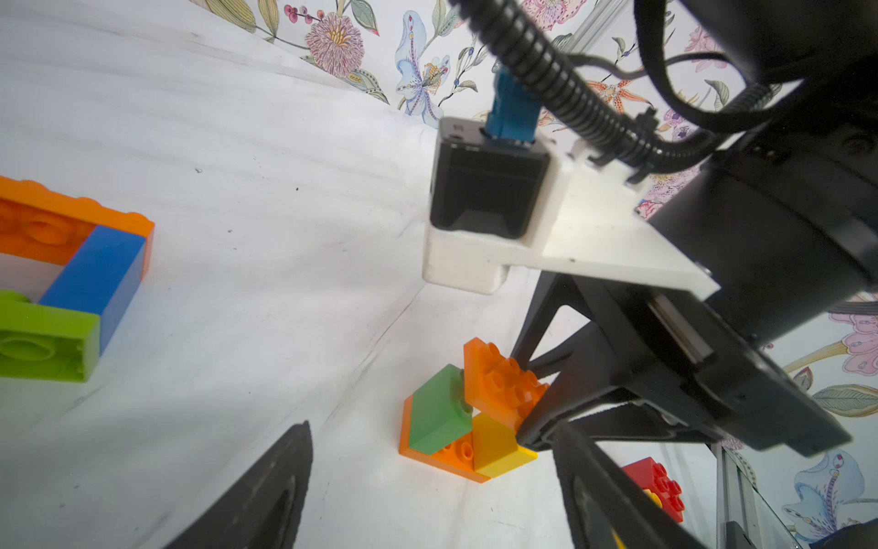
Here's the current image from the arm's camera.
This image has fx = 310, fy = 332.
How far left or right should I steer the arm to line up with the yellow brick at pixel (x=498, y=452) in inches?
Right: 1.4 inches.
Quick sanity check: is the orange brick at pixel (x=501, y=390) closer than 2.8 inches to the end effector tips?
Yes.
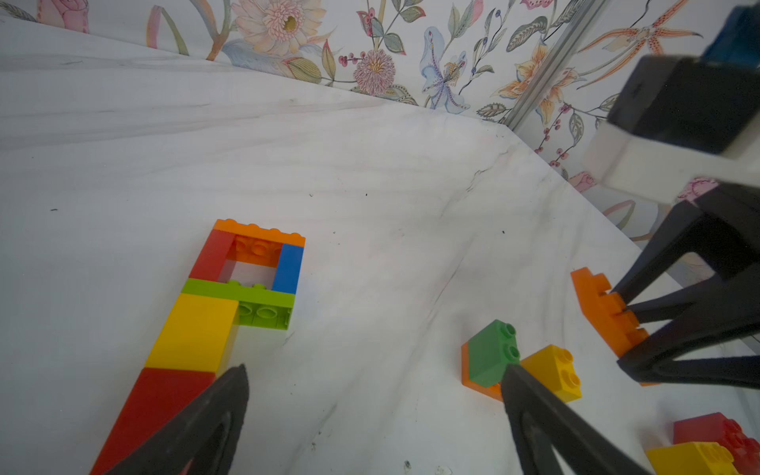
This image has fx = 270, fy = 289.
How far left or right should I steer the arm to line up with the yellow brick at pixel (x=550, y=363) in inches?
Right: 4.6 inches.
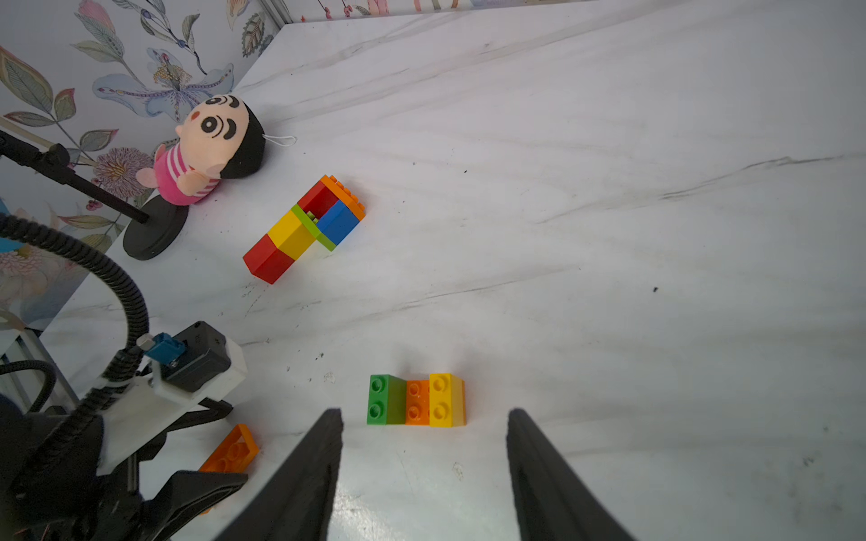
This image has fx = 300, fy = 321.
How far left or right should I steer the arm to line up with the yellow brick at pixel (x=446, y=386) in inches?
Right: 0.6 inches.
